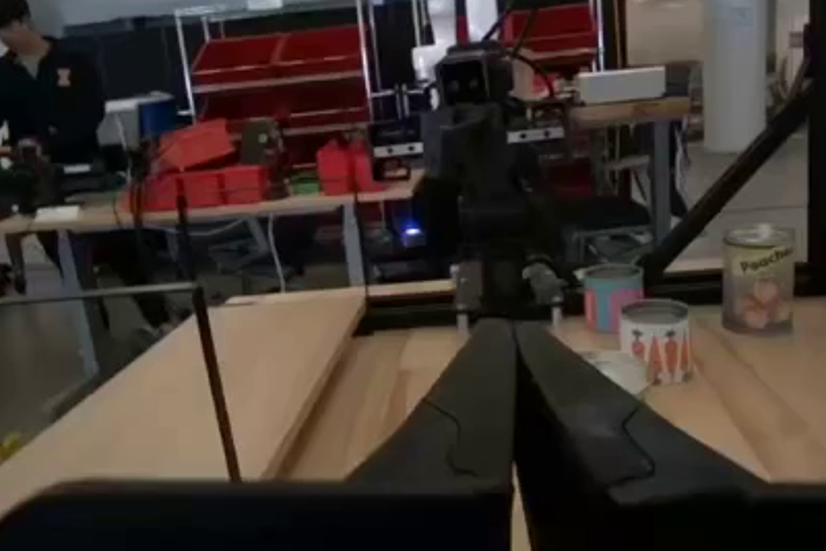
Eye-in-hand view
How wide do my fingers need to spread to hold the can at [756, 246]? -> 6.6 centimetres
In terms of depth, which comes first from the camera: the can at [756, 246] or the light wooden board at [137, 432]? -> the light wooden board
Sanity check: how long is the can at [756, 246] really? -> 10.8 centimetres
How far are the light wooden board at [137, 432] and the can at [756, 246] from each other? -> 56.5 centimetres
